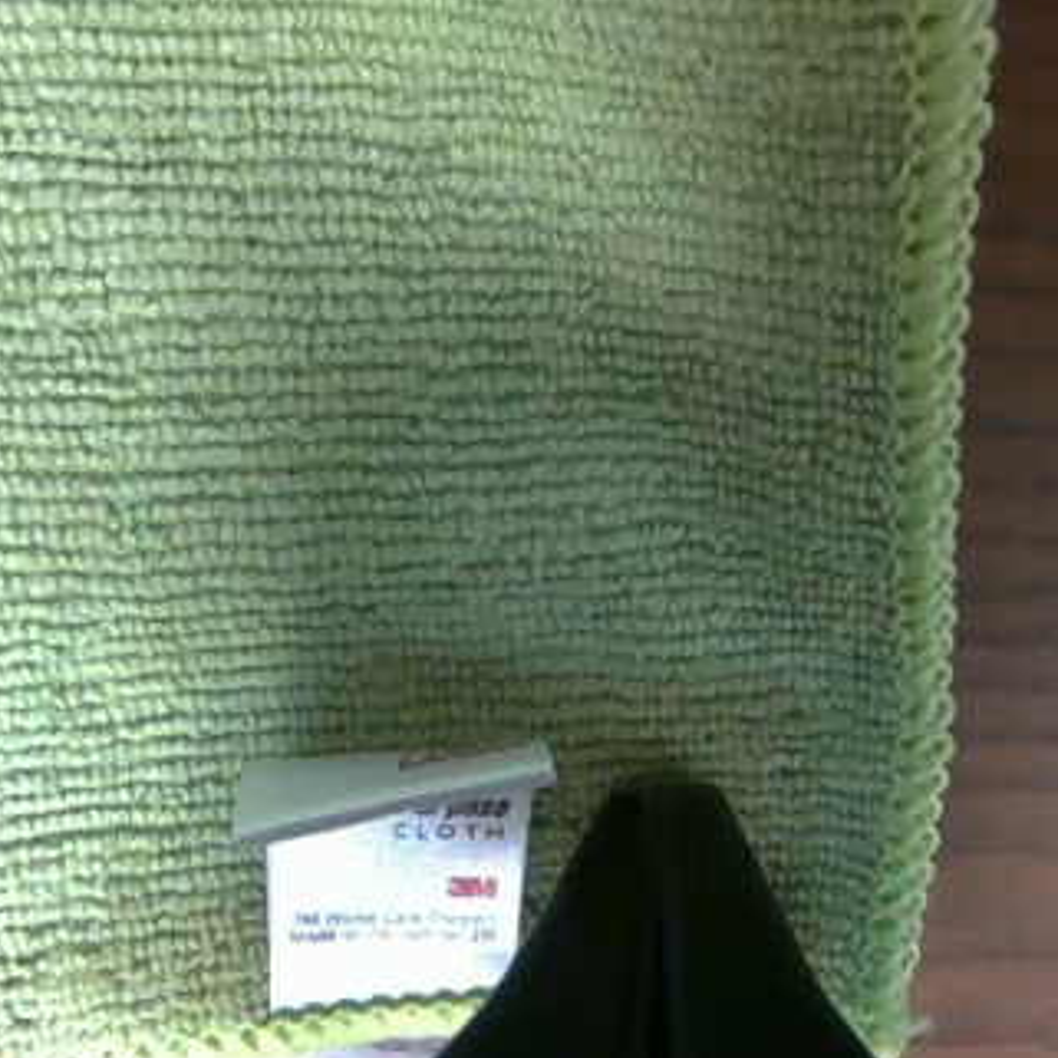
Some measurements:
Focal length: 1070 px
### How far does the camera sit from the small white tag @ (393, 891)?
That's 8.9 cm.

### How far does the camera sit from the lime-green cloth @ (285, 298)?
That's 7.8 cm.

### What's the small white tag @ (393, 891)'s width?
Around 2.1 cm across.

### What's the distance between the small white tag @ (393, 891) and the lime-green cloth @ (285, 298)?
I get 4.9 cm.

